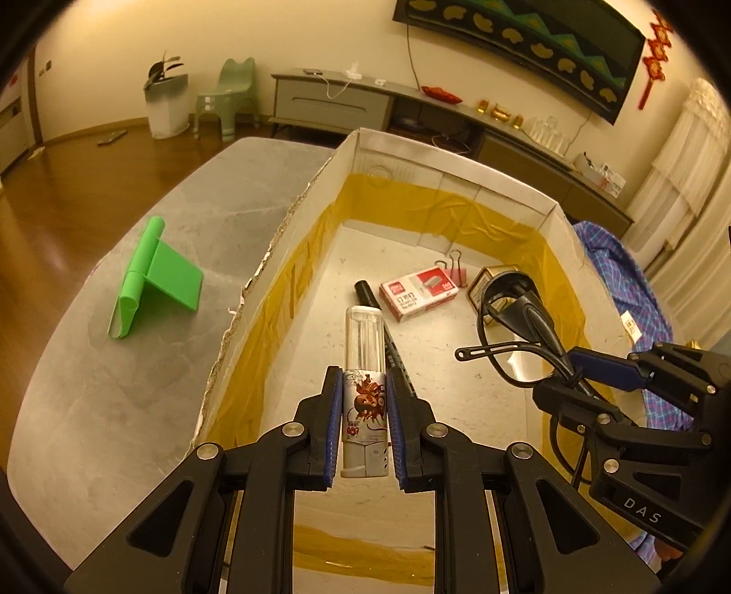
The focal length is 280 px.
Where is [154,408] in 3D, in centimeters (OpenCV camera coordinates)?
(-15.8, 8.1, 16.1)

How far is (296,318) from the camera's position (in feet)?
0.643

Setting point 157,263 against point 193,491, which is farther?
point 157,263

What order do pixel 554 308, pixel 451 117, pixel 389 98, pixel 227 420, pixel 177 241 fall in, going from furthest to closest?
pixel 451 117 → pixel 389 98 → pixel 177 241 → pixel 554 308 → pixel 227 420

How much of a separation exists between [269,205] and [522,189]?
0.950ft

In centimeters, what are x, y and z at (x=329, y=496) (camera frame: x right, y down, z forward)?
(-2.1, 12.7, 15.4)

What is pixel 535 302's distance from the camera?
139 millimetres

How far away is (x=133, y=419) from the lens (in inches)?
5.91

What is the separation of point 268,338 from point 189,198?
0.297m

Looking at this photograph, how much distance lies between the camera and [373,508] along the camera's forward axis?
152 mm

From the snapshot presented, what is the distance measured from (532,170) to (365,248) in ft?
4.460

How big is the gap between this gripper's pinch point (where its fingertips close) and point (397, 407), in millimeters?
41

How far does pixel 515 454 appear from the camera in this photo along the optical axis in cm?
6.2

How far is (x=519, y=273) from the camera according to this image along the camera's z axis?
148 mm

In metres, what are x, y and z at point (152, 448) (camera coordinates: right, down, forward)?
(-0.153, 0.107, 0.143)

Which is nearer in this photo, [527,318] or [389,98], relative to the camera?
[527,318]

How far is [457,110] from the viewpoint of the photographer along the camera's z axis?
106.9 centimetres

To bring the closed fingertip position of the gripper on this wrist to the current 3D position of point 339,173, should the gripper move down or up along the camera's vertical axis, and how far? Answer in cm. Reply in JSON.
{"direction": "up", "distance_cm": 13.8}

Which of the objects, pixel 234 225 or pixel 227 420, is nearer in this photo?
pixel 227 420

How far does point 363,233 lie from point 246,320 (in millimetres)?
228

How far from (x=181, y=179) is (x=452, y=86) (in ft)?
5.076

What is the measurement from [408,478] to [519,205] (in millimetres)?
277

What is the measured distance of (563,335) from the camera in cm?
19.8

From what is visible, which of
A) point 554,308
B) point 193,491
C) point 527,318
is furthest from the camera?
point 554,308

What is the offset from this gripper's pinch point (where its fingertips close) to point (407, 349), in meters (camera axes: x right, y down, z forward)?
(0.039, 0.005, 0.103)

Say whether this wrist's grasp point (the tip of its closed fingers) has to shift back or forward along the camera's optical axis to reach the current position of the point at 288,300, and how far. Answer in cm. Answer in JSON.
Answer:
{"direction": "forward", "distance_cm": 3.3}

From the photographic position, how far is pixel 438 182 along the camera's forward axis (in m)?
0.249
